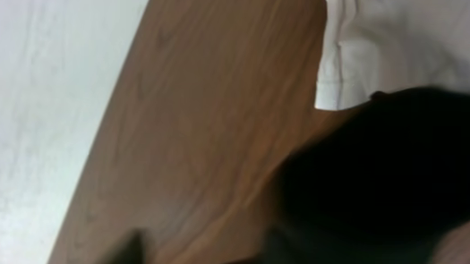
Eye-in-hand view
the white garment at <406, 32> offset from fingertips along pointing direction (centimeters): 11.9
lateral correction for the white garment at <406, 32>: right
